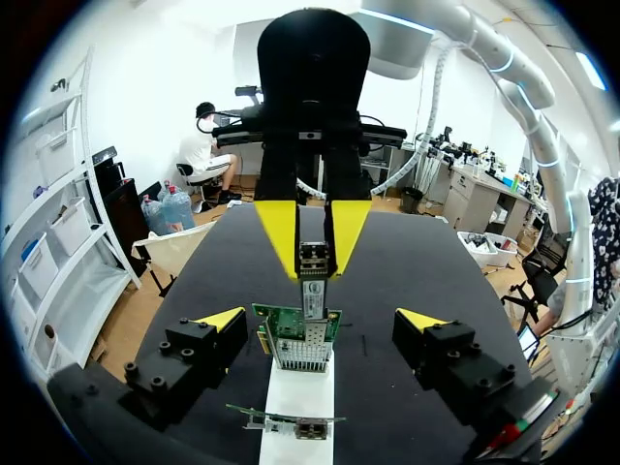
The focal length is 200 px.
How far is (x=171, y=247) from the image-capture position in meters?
0.636

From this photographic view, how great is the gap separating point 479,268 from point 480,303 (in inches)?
4.91

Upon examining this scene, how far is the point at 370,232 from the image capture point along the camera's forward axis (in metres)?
0.493

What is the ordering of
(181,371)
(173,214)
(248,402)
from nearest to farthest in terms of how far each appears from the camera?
(181,371)
(248,402)
(173,214)

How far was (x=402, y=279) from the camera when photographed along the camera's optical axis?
0.371 metres

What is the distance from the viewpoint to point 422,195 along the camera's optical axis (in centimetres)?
214.3

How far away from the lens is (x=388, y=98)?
2183 millimetres

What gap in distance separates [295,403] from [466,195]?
1947mm

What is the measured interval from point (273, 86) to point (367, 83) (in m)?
2.854

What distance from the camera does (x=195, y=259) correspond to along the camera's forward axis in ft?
1.233

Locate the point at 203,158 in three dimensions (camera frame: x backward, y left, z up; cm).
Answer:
(-176.1, 119.9, 81.7)

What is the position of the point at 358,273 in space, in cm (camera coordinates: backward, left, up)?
(-38.0, -7.5, -7.0)

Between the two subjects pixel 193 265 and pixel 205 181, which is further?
pixel 205 181

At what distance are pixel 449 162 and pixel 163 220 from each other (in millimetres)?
2787

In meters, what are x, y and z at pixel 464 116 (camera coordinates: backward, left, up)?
(-2.003, -2.105, 1.745)

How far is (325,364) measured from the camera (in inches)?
7.62

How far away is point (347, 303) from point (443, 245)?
1.078 feet

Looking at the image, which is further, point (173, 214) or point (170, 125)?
point (170, 125)

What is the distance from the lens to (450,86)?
1823mm

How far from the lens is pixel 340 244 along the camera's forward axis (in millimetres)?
118

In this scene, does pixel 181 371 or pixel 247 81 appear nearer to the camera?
pixel 181 371

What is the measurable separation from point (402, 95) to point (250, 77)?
2135 mm

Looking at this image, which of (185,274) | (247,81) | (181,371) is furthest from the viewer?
(247,81)
